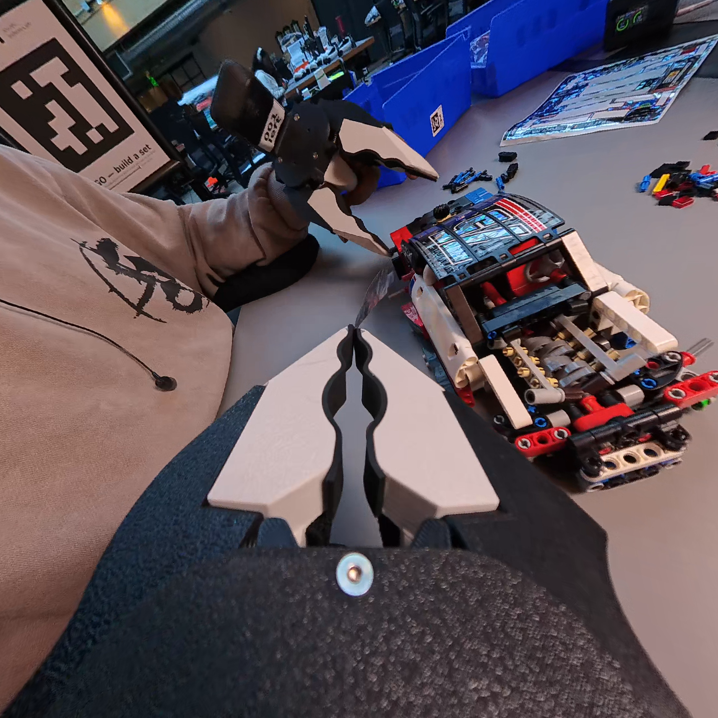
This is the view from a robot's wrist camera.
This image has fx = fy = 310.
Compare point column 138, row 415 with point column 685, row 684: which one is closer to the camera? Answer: Point column 685, row 684.
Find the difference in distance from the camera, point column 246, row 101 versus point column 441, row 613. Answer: Approximately 191 mm.
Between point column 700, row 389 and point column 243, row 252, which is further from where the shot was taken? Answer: Point column 243, row 252.
